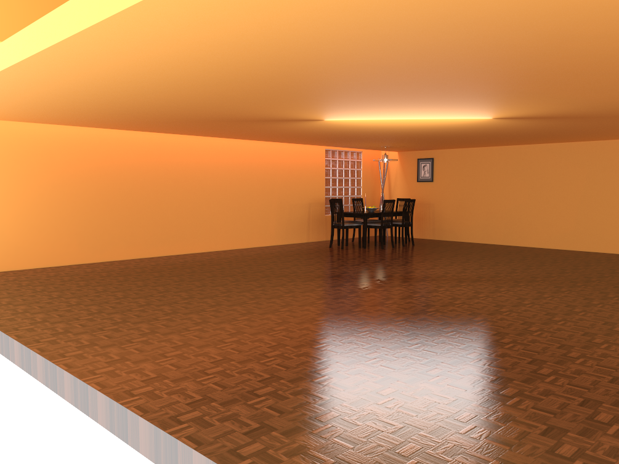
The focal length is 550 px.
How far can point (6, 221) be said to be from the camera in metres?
6.42

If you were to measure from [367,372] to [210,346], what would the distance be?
104 centimetres

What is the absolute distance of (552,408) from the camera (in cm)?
244

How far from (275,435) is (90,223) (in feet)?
18.8

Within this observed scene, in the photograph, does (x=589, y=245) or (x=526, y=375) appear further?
(x=589, y=245)

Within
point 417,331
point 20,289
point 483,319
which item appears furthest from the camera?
point 20,289

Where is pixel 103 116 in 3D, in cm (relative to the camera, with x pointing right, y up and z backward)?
(-211, 119, -562)

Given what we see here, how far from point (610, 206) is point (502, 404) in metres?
6.97

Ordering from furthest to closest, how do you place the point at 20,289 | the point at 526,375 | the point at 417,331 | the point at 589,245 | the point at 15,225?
the point at 589,245 → the point at 15,225 → the point at 20,289 → the point at 417,331 → the point at 526,375

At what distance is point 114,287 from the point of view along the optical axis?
5425mm

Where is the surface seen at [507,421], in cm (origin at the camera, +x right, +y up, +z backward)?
(83, -80, -230)

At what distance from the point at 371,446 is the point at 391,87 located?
106 inches

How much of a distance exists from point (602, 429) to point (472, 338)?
1.37 metres

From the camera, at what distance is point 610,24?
2451 mm

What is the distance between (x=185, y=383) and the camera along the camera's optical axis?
9.01ft

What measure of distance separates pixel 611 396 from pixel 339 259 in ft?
16.7

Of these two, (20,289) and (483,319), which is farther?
(20,289)

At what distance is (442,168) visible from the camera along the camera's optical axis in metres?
10.3

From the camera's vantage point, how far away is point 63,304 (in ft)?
15.1

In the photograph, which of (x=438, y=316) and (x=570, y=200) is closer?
(x=438, y=316)

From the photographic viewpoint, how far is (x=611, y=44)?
279 cm

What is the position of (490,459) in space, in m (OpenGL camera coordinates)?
(0.66, -0.83, -1.98)

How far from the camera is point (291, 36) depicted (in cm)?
265
